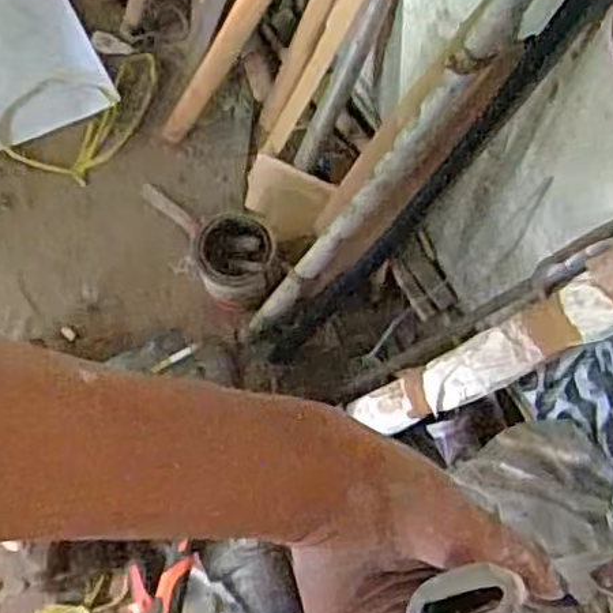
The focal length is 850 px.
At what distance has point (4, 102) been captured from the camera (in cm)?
136.4

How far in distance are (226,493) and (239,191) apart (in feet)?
3.430

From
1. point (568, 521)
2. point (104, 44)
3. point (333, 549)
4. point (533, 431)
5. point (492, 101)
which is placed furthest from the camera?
point (104, 44)

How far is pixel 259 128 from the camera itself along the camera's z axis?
133.5 cm

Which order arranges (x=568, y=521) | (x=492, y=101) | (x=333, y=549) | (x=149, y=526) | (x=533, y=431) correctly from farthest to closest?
(x=533, y=431) > (x=568, y=521) > (x=492, y=101) > (x=333, y=549) > (x=149, y=526)

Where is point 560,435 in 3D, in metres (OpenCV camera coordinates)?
(0.301, 0.153, 0.997)

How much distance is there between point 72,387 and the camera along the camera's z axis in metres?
0.264

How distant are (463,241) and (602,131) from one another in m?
0.376

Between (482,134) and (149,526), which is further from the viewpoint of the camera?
(482,134)

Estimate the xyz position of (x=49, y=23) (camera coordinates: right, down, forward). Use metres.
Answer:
(-0.428, -0.472, 1.421)

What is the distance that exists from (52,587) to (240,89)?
78.3 cm

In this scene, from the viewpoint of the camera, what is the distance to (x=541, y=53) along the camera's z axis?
0.765 m

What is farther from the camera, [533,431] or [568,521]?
[533,431]

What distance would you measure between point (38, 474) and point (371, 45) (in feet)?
3.208

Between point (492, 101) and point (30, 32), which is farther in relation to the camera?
point (30, 32)

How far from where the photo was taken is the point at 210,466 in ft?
0.948

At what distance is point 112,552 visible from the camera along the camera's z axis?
1.094 m

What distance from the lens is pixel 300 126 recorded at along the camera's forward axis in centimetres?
129.3

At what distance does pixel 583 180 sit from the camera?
0.840 m

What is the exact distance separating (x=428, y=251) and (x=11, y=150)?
2.170 feet

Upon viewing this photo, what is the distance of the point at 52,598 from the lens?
1.074 meters

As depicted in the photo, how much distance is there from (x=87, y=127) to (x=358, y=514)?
3.766 ft

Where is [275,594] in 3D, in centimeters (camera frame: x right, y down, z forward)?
(-3.6, 34.2, 101.1)
